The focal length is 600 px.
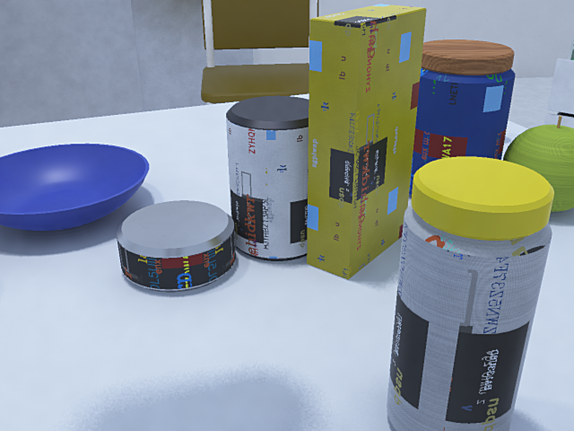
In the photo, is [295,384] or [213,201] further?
[213,201]

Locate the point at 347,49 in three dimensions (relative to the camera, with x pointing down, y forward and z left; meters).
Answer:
(-0.100, 0.361, -0.037)

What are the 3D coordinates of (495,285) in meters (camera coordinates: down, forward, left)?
(0.028, 0.235, -0.082)

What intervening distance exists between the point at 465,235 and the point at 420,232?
0.020 meters

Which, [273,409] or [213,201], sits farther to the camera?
[213,201]

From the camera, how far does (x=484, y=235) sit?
0.229 meters

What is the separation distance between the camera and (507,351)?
0.253 metres

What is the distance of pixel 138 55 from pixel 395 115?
2420 mm

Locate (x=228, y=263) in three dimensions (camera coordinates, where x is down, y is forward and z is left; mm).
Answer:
(35, 430, 42)

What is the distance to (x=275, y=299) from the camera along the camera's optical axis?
1.337 feet

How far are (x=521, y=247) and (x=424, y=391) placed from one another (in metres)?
0.082

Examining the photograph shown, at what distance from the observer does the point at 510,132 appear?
72.4 centimetres

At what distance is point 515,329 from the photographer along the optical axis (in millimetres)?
249

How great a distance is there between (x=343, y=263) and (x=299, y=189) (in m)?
0.061

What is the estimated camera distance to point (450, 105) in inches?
19.32

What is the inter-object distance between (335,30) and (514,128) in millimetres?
451

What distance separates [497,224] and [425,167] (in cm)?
4.6

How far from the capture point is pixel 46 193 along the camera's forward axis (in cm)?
55.8

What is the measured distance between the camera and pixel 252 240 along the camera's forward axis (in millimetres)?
446

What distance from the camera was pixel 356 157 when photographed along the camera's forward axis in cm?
38.9
